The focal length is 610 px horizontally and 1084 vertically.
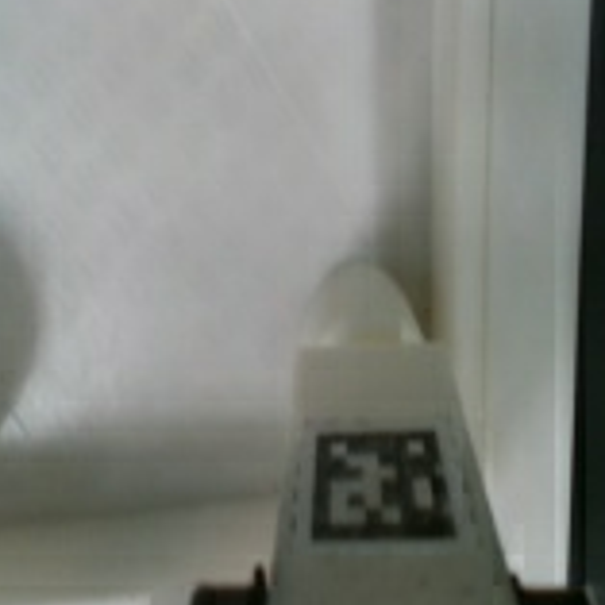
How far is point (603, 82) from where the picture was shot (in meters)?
0.15

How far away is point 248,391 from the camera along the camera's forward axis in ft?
0.52

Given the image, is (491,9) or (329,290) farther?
(329,290)

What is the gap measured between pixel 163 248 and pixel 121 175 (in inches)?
0.54

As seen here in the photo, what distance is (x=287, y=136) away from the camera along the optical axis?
5.86 inches

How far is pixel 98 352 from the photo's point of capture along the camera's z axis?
6.14 inches

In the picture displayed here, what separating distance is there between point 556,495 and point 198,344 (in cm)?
8.9

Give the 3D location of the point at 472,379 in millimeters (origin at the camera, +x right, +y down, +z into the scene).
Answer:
(37, 10, 132)

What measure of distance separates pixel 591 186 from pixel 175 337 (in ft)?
0.36

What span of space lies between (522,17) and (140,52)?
3.38 inches

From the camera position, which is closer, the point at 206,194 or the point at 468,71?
the point at 468,71

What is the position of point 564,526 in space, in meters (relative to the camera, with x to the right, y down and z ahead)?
(0.061, 0.029, 0.138)

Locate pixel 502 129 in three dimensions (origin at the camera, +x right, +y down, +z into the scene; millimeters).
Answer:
(42, -20, 125)

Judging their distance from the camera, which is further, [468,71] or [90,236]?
[90,236]

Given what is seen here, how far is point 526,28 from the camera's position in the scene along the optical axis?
122 millimetres

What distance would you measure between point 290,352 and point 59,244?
5.8 cm

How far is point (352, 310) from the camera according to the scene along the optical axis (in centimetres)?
14.3

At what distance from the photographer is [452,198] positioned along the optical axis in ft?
0.42

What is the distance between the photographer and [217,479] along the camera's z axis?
161 millimetres

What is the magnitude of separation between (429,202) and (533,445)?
41mm

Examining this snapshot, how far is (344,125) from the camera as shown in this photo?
14.8 centimetres
